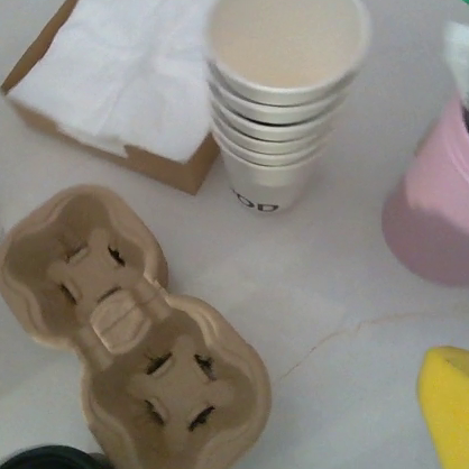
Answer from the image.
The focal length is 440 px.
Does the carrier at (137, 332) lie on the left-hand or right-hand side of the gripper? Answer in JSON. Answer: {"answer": "left"}
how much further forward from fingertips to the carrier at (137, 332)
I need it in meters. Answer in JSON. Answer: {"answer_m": 0.150}
